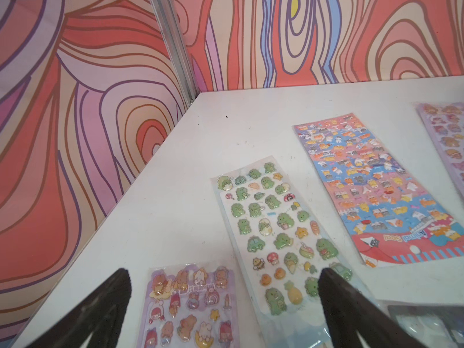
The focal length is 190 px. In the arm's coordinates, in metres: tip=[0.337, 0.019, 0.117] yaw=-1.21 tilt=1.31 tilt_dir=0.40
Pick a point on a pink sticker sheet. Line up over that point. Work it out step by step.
Pink sticker sheet: pixel (402, 228)
Going straight down, the gripper lands at: (244, 332)
Error right in the image ≈ 0.164 m
Error up in the image ≈ 0.069 m
Image right, in the arm's axes = (cos(yaw), sin(yaw)) = (cos(-1.21), sin(-1.21)) = (0.353, -0.936)
Image up, in the arm's axes = (-sin(yaw), cos(yaw)) = (0.936, 0.353)
Move = error right × image right + error up × image up = 0.164 × (0.353, -0.936) + 0.069 × (0.936, 0.353) = (0.122, -0.129) m
Goal = tip + move = (0.337, 0.019) + (0.122, -0.129) = (0.459, -0.110) m
Length of the move = √(0.122² + (-0.129)²) = 0.178 m
Lined up already (within 0.02 m)? 0.178 ≥ 0.02, so no
